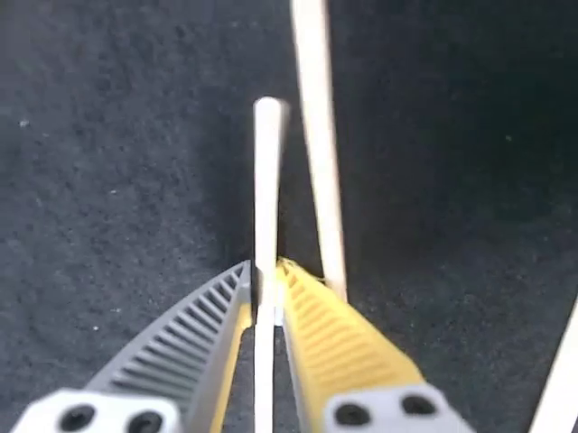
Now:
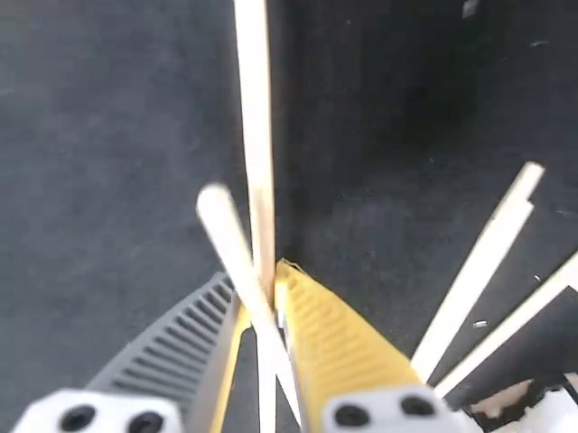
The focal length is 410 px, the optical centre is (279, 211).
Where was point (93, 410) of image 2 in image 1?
on the gripper
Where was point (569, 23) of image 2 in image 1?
out of view
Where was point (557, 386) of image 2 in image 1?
out of view
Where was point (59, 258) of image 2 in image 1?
[85, 301]
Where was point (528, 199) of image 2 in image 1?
out of view
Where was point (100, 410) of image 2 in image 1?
on the gripper
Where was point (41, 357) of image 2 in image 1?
hidden
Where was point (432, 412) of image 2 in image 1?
on the gripper
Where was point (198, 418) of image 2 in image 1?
on the gripper
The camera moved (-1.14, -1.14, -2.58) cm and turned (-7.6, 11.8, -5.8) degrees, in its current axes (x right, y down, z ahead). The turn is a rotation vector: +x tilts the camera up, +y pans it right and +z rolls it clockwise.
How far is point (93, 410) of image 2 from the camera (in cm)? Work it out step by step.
Same point in image 1: it moves with the camera, so can't triangulate
Depth ≈ 7.1 cm
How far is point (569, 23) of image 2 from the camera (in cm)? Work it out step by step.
Same point in image 1: out of view, so can't triangulate
Depth ≈ 11.1 cm
